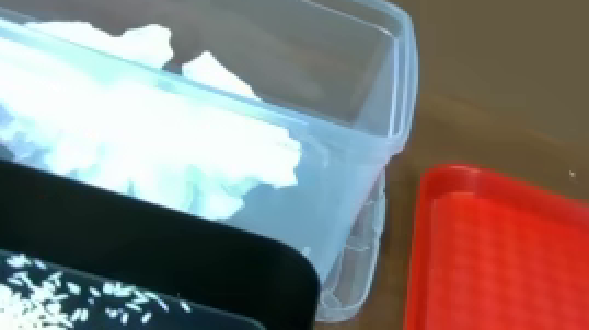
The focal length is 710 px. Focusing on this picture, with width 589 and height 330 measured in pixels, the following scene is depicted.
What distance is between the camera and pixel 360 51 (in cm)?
45.1

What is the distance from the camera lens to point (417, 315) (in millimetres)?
364

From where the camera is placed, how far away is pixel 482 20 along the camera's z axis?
568mm

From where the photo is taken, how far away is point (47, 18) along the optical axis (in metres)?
0.471

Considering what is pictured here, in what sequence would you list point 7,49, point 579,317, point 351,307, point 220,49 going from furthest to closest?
point 220,49, point 579,317, point 351,307, point 7,49

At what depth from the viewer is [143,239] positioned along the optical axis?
32.6cm

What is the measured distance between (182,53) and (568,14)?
1.000ft

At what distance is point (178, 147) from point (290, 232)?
62mm

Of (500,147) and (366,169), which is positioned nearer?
(366,169)

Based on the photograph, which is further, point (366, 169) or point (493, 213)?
point (493, 213)

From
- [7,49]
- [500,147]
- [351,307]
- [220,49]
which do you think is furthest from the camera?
[500,147]

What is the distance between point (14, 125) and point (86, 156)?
30 millimetres

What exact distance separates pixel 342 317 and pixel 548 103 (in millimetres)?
338

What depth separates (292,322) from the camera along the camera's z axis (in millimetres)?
321

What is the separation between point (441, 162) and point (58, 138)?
0.885 feet

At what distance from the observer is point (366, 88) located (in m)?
0.458

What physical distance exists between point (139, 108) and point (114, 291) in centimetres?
8.2

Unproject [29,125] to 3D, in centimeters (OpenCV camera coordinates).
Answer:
(-10.8, -1.6, 33.2)

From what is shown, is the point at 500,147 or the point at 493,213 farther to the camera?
the point at 500,147

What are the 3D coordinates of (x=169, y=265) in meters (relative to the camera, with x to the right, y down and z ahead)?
(-0.052, 0.044, 0.330)

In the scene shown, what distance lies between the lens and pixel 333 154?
30.6cm

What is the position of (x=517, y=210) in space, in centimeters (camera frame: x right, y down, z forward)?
(15.5, 3.2, 47.9)

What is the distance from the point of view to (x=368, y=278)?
0.373 meters
